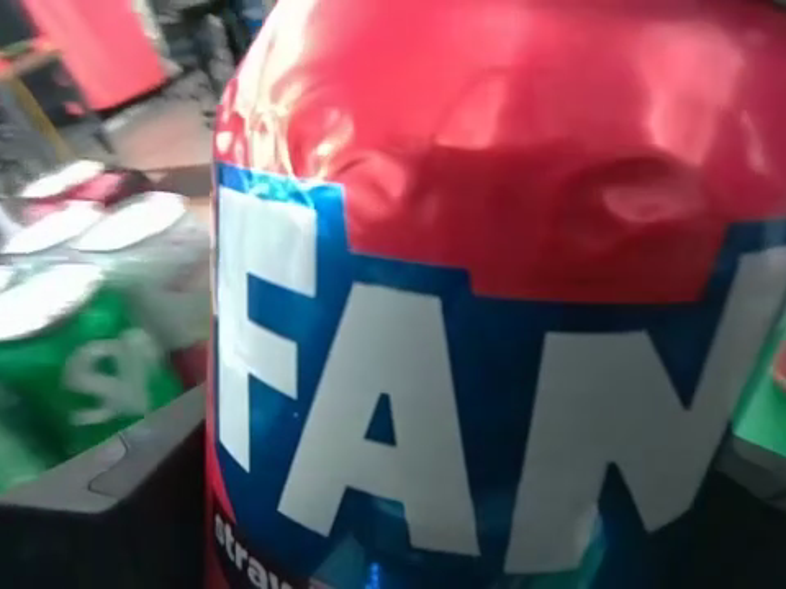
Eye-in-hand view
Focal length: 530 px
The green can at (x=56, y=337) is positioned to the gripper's left.
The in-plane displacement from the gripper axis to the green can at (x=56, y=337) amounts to 132 millimeters left and 32 millimeters down.
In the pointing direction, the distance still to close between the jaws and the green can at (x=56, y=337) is 97 millimeters.
